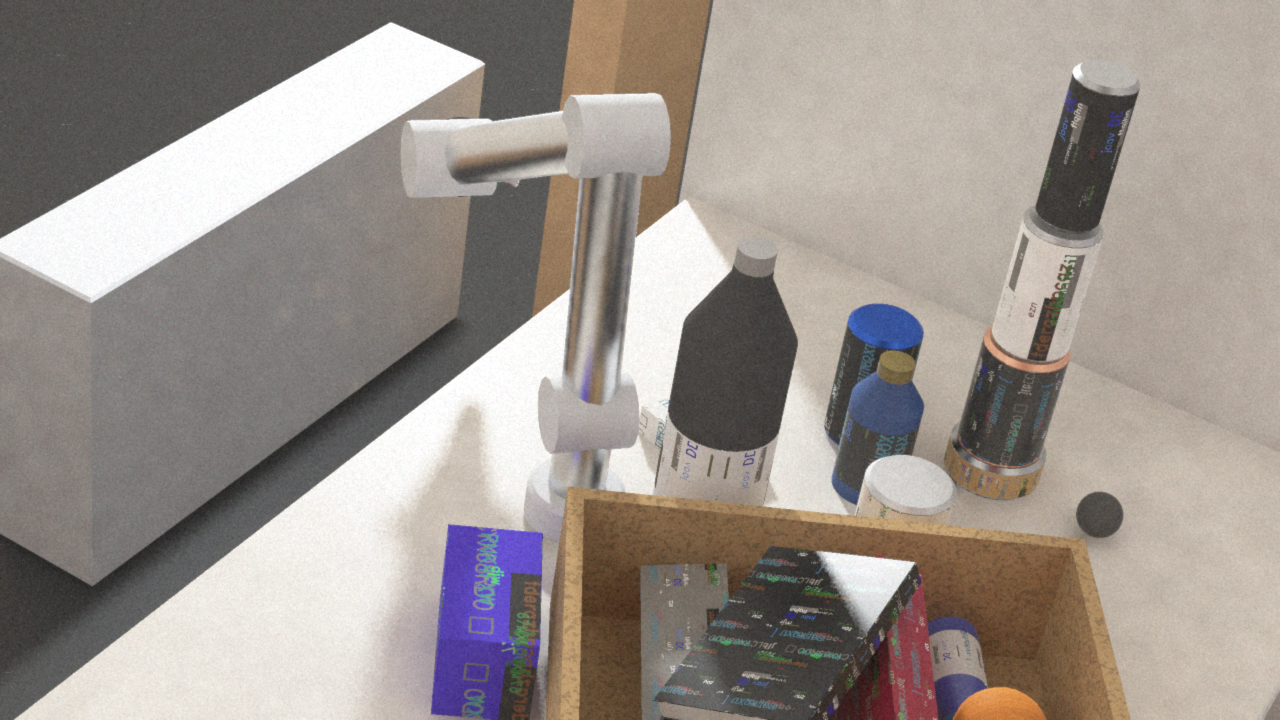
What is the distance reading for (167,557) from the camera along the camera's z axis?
2817mm

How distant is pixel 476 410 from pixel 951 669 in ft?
1.627

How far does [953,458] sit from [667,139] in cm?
46.0

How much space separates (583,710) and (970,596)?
0.317 meters

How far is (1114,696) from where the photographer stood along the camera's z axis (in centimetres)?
159.6

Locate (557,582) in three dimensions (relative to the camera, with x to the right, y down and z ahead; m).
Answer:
(-0.062, 0.168, 1.703)

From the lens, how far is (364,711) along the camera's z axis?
165.2 cm

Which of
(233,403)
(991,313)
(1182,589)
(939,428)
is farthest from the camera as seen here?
(233,403)

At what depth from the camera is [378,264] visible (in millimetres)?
3048

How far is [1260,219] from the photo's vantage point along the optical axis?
198.3 cm

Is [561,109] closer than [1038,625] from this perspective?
No

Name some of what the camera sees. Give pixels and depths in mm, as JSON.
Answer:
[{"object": "can", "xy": [1009, 406], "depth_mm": 1899}, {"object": "box", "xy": [488, 623], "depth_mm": 1632}]

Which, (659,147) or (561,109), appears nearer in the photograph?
(659,147)

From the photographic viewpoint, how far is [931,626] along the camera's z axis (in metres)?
1.747

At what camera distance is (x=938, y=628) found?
1.741 meters

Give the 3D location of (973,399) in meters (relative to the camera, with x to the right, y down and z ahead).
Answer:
(0.284, 0.034, 1.926)

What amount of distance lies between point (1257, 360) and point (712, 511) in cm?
62.1

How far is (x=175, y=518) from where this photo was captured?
9.373ft
